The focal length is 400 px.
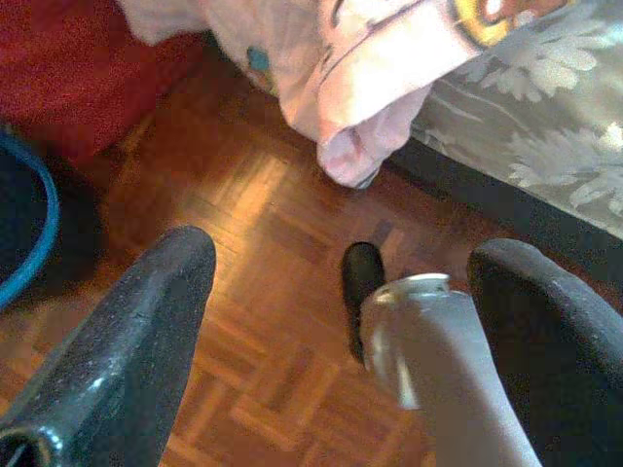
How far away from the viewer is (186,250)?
0.08 metres

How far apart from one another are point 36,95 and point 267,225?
34.7 centimetres

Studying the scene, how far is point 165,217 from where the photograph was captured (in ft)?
2.15

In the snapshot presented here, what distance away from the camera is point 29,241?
17.59 inches

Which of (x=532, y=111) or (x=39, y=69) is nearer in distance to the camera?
(x=532, y=111)

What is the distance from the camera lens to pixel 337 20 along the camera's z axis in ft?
0.71

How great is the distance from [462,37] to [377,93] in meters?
0.05

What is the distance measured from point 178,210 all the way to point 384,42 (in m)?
0.52

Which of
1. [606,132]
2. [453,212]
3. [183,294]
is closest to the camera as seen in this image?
[183,294]

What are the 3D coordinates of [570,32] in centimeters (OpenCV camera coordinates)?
(16.0, -12.7, 24.2)

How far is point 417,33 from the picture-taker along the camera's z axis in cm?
20.6

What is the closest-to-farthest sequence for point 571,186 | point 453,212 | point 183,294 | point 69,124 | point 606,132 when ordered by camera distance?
point 183,294
point 606,132
point 571,186
point 69,124
point 453,212

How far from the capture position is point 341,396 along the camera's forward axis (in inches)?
25.26

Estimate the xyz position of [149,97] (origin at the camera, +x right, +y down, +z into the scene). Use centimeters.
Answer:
(-25.2, -21.0, 59.3)

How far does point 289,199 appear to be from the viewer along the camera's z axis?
25.64 inches

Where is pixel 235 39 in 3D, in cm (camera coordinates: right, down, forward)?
(-7.0, -17.1, 33.9)

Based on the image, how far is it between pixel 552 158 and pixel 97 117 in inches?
21.89

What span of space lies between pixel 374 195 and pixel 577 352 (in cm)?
59.4

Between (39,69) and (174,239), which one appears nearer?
(174,239)

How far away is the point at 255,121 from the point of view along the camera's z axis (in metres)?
0.66

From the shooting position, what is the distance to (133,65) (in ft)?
1.69

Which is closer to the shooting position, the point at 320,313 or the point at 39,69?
the point at 39,69

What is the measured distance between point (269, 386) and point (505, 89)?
0.55 meters
